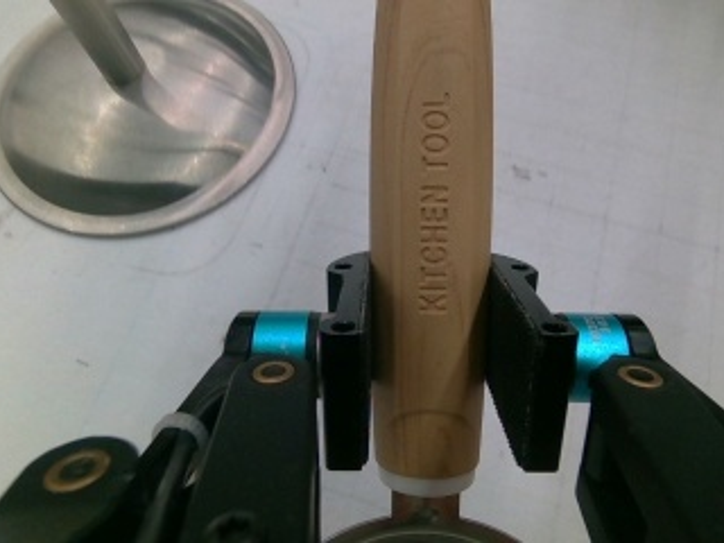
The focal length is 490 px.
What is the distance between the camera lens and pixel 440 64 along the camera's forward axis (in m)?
0.088

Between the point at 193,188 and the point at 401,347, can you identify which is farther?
the point at 193,188

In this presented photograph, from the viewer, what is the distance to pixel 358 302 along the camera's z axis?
0.271 ft

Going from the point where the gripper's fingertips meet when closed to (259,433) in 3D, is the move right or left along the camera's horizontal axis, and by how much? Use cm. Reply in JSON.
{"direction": "left", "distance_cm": 2.6}

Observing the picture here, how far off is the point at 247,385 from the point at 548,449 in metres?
0.048

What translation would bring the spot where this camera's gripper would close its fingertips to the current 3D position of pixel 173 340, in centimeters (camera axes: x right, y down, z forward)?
(-8.8, 2.0, 8.3)

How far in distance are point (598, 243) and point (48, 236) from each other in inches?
9.27

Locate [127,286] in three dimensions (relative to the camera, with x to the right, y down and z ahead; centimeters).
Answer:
(-9.6, 0.6, 20.5)

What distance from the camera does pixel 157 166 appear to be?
0.219 metres

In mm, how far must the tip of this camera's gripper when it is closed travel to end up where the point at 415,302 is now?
25

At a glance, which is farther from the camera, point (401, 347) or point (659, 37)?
point (659, 37)

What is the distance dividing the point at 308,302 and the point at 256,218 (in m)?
0.045

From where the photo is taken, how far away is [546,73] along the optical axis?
23.9cm

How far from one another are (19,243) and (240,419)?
204mm

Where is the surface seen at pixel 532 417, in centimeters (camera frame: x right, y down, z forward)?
(2.6, 2.3, 7.5)

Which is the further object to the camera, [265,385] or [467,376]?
[467,376]

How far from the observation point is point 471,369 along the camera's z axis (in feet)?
0.300

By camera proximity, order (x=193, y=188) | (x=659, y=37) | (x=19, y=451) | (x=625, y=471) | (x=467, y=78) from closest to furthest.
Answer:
(x=625, y=471) → (x=467, y=78) → (x=19, y=451) → (x=193, y=188) → (x=659, y=37)

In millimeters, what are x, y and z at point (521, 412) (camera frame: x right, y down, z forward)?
(25, 23, 77)

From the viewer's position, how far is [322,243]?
0.687 feet

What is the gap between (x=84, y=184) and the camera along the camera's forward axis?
0.712 ft

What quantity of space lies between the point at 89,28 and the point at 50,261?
0.095 metres

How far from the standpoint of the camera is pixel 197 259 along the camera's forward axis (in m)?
0.209

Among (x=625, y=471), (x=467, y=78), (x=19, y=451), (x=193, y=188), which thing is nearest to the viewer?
(x=625, y=471)

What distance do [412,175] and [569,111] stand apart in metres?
0.177

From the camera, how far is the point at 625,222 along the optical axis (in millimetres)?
209

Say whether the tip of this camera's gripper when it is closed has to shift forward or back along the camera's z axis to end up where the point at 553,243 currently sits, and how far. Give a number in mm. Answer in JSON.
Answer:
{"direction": "forward", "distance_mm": 93}
